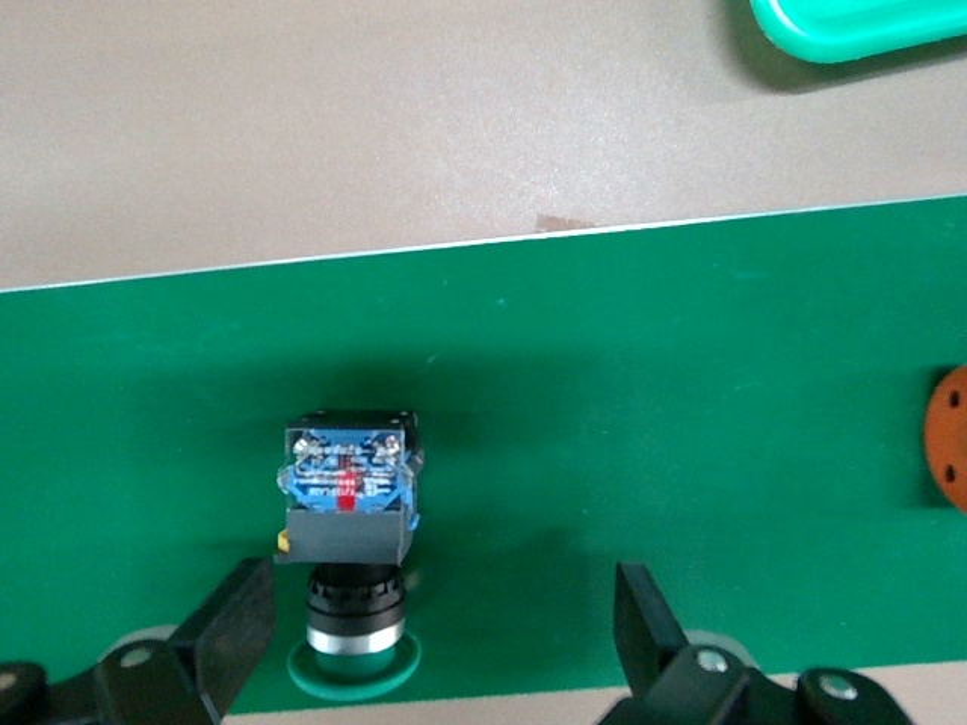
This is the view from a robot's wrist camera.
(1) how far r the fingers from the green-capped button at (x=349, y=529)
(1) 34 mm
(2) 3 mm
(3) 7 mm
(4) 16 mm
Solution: 1
